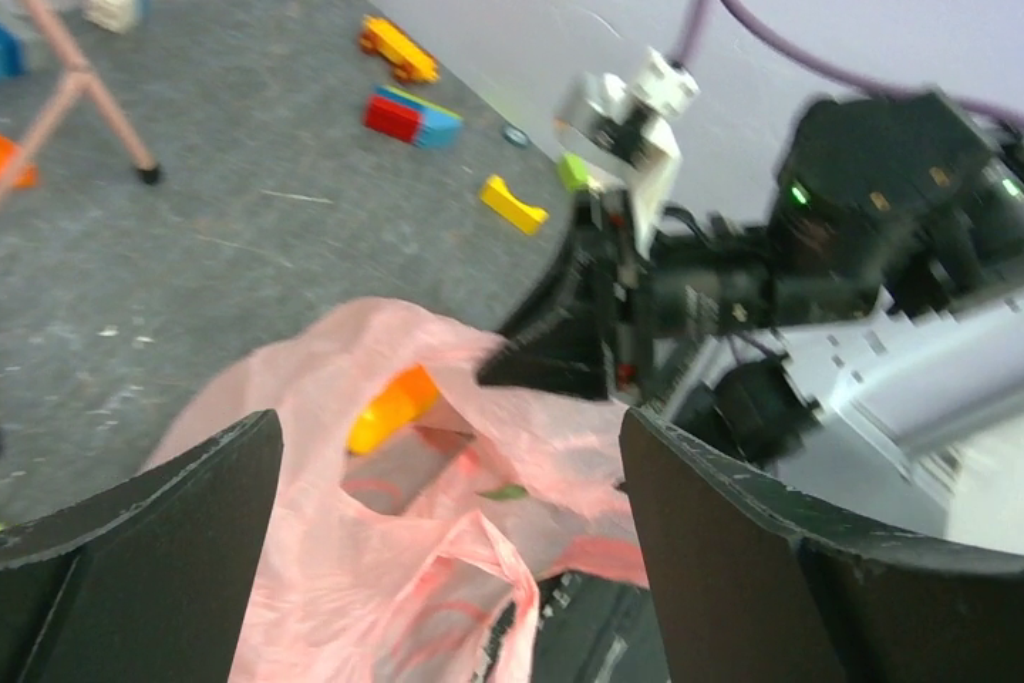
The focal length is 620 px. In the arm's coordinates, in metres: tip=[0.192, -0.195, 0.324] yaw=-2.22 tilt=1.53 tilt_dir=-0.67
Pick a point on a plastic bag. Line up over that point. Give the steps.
Plastic bag: at (383, 591)
Spot straight below the gripper: (299, 610)
Gap right in the image ≈ 0.045 m
Gap up in the image ≈ 0.017 m
Image right, in the arm's axes = (cos(yaw), sin(yaw)) = (cos(-2.22), sin(-2.22)) = (-0.605, -0.797)
Image up, in the arm's axes = (-sin(yaw), cos(yaw)) = (0.797, -0.605)
Move = gap right × image right + gap up × image up = 0.045 × (-0.605, -0.797) + 0.017 × (0.797, -0.605) = (-0.014, -0.046) m
Target = tip + move = (0.192, -0.195) + (-0.014, -0.046) = (0.178, -0.241) m
Distance to move = √((-0.014)² + (-0.046)²) = 0.048 m
Already lined up (within 0.02 m)? 0.048 ≥ 0.02, so no
